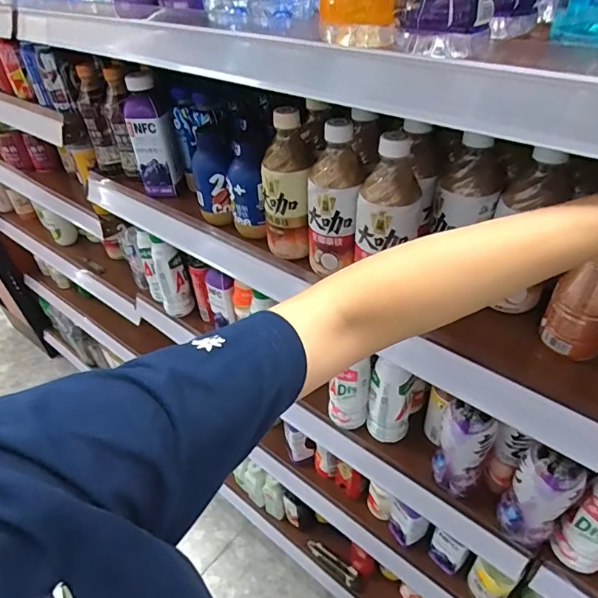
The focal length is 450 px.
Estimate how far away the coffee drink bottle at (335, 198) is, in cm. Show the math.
Edges: (343, 117), (321, 278)
True size ≈ 18.6 cm
Size in pixels = √((343 − 321)² + (278 − 117)²) = 162 px
Distance = focal length × true size / size in pixels = 450 × 18.6 / 162 = 51.7 cm
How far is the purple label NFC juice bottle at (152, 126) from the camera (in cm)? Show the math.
Edges: (134, 71), (169, 197)
True size ≈ 21.7 cm
Size in pixels = √((169 − 134)² + (197 − 71)²) = 131 px
Distance = focal length × true size / size in pixels = 450 × 21.7 / 131 = 74.5 cm
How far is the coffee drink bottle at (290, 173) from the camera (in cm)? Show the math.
Edges: (291, 106), (281, 258)
True size ≈ 18.9 cm
Size in pixels = √((291 − 281)² + (258 − 106)²) = 152 px
Distance = focal length × true size / size in pixels = 450 × 18.9 / 152 = 56.0 cm
